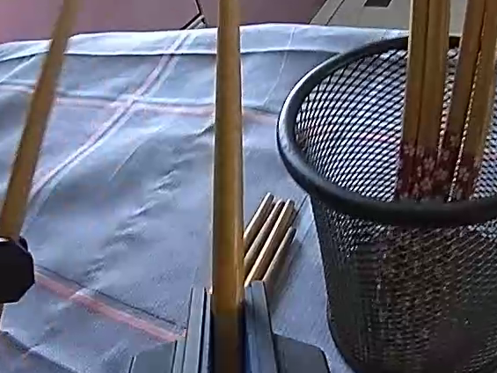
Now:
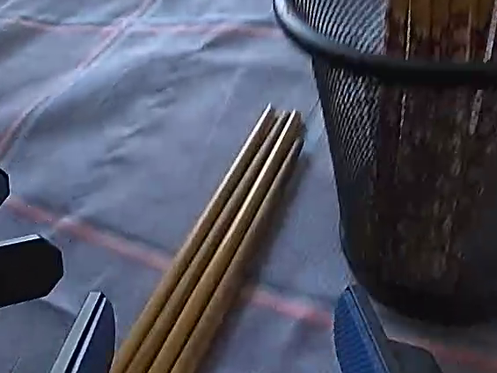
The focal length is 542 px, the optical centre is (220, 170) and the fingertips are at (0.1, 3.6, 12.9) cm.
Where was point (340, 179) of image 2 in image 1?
[329, 273]
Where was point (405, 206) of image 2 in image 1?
[384, 298]
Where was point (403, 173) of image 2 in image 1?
[383, 271]
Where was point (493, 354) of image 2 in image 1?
out of view
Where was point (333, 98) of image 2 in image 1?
[326, 223]
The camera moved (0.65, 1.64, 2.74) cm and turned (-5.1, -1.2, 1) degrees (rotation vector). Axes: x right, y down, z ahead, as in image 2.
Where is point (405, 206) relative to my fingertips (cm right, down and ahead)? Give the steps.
Match in image 1: (384, 298)
Lens distortion: too large to triangulate
Estimated depth ≈ 13.1 cm
Right of the camera ≈ 4.7 cm
Down from the camera ≈ 0.9 cm
Offset = (right, down, depth) - fingertips = (4.7, 0.9, 13.1) - (0.1, 3.6, 12.9) = (4.6, -2.7, 0.2) cm
Would closing now pinch that exact spot? no
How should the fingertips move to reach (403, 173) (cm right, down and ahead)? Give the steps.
Match in image 1: (383, 271)
Lens distortion: too large to triangulate
Estimated depth ≈ 12.2 cm
Right of the camera ≈ 4.3 cm
Down from the camera ≈ 0.1 cm
Offset = (right, down, depth) - fingertips = (4.3, 0.1, 12.2) - (0.1, 3.6, 12.9) = (4.2, -3.5, -0.7) cm
Would closing now pinch that exact spot? no
